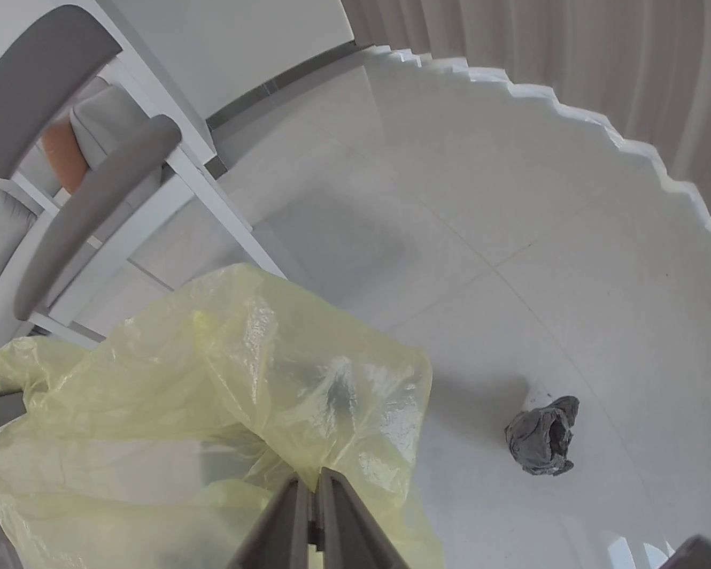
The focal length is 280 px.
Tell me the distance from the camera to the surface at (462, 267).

Estimated at 58.9 centimetres.

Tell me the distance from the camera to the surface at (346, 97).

Estimated at 123.9 centimetres.

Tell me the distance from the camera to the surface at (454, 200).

Estimated at 69.6 centimetres.

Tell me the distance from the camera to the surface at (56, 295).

Estimated at 26.1 centimetres.

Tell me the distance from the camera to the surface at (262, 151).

Estimated at 115.9 centimetres.

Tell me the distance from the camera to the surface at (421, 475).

Estimated at 39.2 centimetres.

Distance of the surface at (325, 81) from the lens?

It's 148.1 centimetres away.

